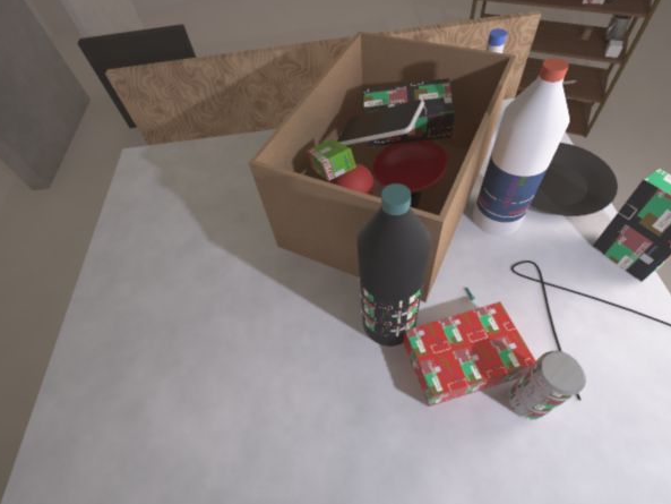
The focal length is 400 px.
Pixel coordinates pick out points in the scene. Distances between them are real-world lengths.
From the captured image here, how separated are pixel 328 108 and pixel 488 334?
19.46 inches

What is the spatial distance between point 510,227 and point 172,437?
2.171 ft

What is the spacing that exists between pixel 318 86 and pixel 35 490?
30.03 inches

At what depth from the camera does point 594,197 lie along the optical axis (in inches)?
30.14

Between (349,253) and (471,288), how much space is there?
8.71 inches

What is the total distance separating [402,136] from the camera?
0.746 metres

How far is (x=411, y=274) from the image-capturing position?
467 millimetres

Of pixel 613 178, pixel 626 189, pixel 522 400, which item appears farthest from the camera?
pixel 626 189

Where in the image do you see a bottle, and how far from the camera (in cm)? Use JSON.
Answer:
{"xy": [523, 151], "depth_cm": 58.3}

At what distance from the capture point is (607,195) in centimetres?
75.6

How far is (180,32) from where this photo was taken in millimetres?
1762

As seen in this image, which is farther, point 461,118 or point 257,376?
point 461,118

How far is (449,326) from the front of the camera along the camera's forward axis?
1.951 ft

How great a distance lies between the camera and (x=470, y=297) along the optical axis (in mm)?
674

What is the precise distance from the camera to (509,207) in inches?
26.80

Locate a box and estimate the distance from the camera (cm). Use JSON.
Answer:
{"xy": [648, 225], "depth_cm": 60.8}

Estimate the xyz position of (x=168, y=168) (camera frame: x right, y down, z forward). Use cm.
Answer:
(-40.0, -19.9, 93.5)

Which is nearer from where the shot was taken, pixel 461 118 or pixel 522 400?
pixel 522 400

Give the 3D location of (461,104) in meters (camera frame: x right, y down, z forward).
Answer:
(0.252, -0.296, 0.802)
